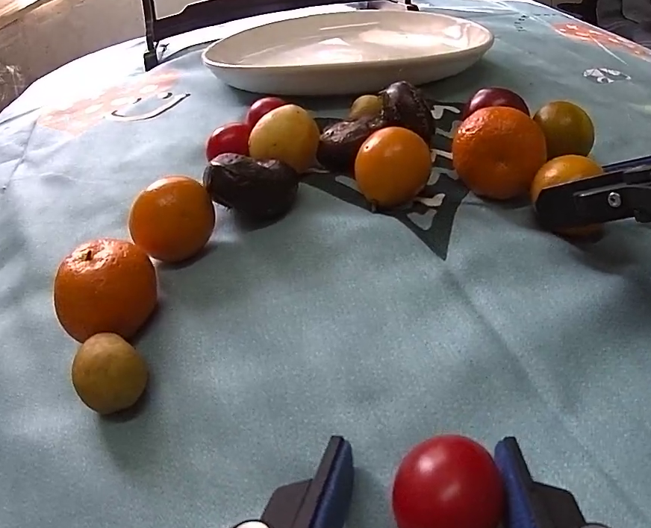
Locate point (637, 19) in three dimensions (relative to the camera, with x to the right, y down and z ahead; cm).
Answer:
(83.6, -76.3, 96.7)

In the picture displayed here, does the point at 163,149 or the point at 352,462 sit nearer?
the point at 352,462

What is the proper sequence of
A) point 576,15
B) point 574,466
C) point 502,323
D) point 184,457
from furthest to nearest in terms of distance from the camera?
point 576,15 > point 502,323 > point 184,457 > point 574,466

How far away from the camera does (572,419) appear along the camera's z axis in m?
0.118

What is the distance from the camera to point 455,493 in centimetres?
8.6

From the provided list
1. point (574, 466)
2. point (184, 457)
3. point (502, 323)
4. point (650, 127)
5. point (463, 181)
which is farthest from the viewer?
point (650, 127)

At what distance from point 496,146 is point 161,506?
0.635ft

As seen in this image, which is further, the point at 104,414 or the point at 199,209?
the point at 199,209

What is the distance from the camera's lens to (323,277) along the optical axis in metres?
0.181

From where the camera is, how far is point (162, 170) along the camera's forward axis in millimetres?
269

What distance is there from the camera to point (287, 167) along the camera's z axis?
21.4 centimetres

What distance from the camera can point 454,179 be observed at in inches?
9.06

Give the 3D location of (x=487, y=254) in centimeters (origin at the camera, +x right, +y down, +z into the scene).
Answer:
(6.6, -0.5, 18.0)

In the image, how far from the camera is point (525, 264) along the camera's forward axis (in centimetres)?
17.3

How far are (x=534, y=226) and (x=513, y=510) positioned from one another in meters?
0.141

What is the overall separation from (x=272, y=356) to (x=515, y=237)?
0.113m

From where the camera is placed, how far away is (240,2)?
1.801ft

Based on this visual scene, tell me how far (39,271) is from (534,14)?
0.674 metres

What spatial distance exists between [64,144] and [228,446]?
31.9 centimetres

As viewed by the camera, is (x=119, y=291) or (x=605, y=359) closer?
(x=605, y=359)

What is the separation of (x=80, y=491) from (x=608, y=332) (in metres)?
0.191

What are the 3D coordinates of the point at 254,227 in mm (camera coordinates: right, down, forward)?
(-33, -17, 211)

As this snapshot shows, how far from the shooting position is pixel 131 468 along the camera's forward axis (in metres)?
0.126
